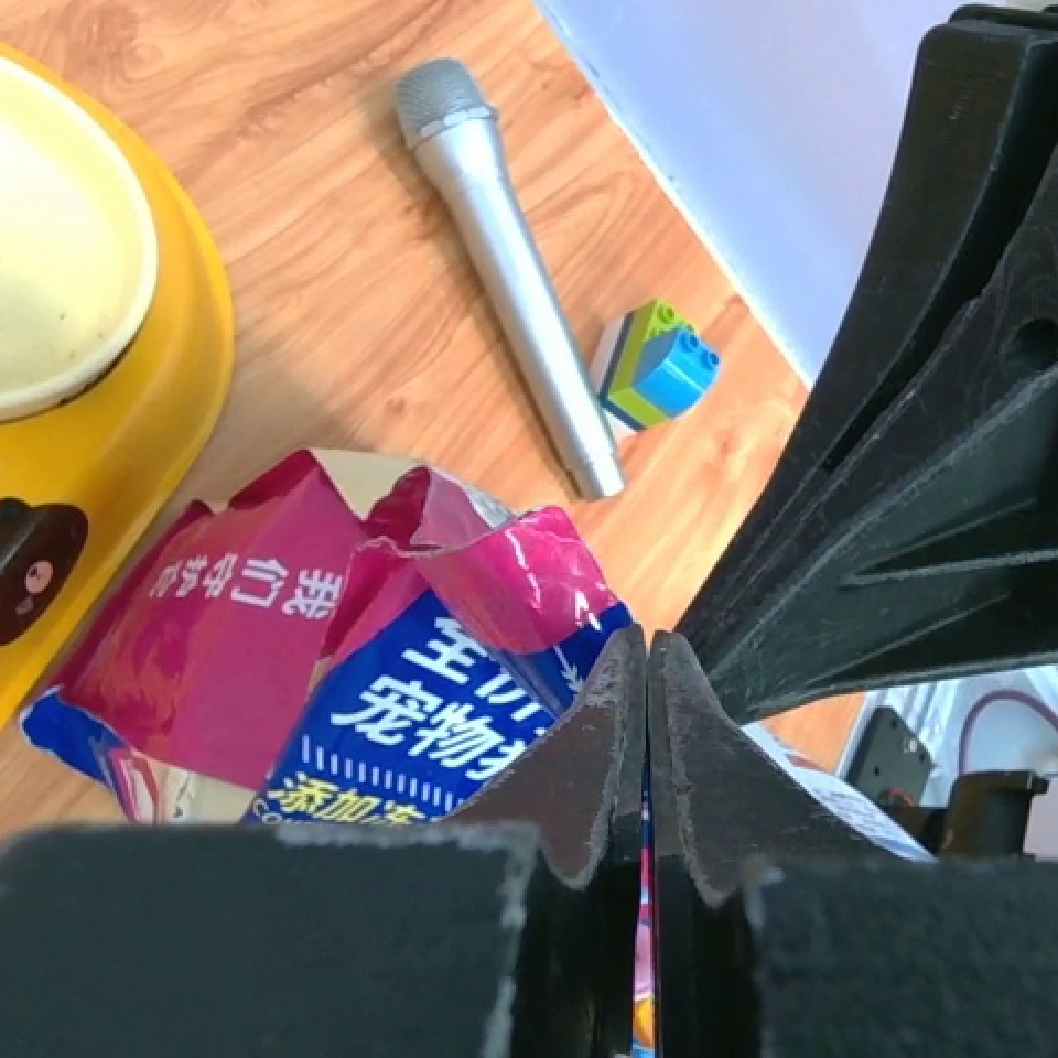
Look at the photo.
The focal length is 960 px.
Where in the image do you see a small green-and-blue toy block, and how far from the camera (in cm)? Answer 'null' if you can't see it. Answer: column 655, row 364, 49.7 centimetres
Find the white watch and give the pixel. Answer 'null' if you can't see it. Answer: null
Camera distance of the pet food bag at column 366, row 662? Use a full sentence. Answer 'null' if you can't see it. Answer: From the lens, the pet food bag at column 366, row 662 is about 21.4 centimetres away.
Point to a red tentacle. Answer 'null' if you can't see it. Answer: null
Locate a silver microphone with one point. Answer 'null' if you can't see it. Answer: column 510, row 265
